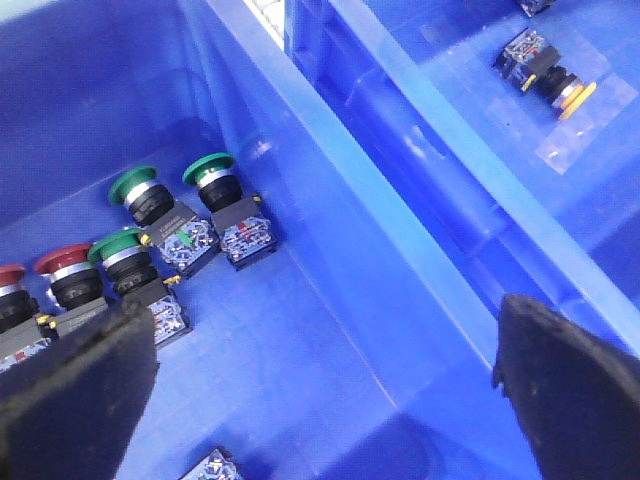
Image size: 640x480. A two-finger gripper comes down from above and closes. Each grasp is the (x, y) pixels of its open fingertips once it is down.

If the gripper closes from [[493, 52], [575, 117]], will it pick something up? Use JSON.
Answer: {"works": true}

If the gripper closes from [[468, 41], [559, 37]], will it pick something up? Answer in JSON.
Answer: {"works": false, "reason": "slips"}

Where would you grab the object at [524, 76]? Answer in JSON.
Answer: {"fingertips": [[509, 94], [563, 65]]}

